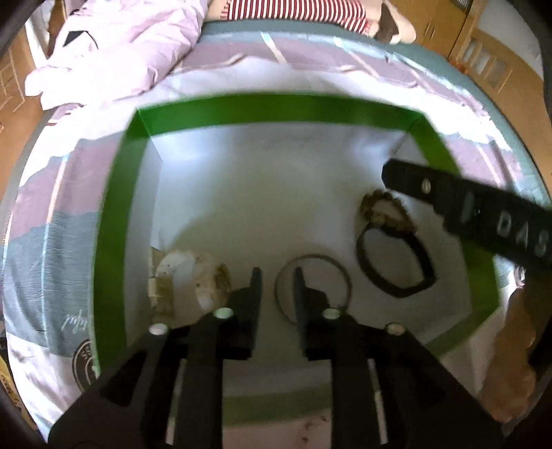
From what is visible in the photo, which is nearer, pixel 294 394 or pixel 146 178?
pixel 294 394

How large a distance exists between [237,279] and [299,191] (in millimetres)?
94

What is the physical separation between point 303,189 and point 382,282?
0.106 meters

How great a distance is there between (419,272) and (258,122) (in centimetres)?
20.3

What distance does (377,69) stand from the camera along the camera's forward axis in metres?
0.353

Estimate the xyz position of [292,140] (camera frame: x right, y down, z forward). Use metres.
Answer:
(0.016, -0.076, 0.193)

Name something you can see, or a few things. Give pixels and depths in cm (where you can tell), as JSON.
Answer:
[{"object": "pale bangle", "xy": [193, 276]}, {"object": "brown beaded bracelet", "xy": [383, 210]}, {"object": "black band", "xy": [396, 262]}, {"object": "thin ring bracelet", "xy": [334, 264]}, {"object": "green-rimmed box", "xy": [276, 107], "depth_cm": 15.7}]

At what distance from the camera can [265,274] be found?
15.8 centimetres

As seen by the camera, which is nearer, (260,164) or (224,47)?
(260,164)

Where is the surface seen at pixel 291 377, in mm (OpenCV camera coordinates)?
(11, 118, 126)

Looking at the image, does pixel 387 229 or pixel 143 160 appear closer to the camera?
pixel 143 160

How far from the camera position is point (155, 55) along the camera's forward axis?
0.223m

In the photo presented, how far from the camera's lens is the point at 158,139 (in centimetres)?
16.1

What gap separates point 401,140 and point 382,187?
0.215 ft

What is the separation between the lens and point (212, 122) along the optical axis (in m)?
0.159

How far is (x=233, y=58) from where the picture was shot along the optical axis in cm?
29.8

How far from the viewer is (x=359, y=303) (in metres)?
0.152

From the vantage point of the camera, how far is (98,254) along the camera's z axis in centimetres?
8.5
